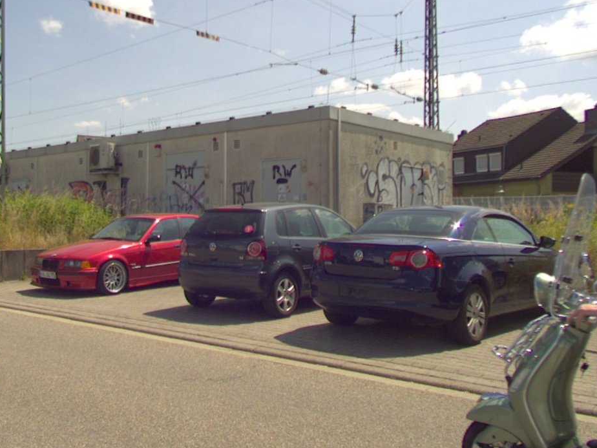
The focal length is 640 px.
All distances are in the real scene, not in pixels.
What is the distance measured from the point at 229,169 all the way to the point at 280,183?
1557 mm

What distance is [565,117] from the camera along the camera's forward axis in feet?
138

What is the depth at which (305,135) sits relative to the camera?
47.6 feet

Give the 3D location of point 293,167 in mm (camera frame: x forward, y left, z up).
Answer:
(14684, 119, 1241)

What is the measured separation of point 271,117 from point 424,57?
18438 mm

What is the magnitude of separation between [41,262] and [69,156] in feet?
34.1

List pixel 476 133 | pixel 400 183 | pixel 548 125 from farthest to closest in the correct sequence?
pixel 476 133 > pixel 548 125 > pixel 400 183

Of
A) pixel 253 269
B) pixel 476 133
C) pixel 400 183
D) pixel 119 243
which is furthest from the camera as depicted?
pixel 476 133

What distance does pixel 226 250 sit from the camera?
8.27 metres

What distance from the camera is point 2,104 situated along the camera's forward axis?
44.7ft

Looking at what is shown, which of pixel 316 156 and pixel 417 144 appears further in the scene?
pixel 417 144

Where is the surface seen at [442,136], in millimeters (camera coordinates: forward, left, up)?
(18531, -3925, 2374)

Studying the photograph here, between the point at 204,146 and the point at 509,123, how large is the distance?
32.5 metres

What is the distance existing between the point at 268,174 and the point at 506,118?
3426 centimetres

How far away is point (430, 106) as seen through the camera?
31.9 metres

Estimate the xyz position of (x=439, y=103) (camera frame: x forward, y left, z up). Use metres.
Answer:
(31.65, -6.54, 5.56)

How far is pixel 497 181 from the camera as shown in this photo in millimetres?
39351

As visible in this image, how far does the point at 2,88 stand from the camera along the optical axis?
44.8 ft

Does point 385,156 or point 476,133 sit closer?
point 385,156

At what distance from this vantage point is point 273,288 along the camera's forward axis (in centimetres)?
812

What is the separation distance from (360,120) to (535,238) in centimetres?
719

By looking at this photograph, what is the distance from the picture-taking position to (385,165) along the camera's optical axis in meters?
16.1

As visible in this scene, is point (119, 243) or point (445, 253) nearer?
point (445, 253)
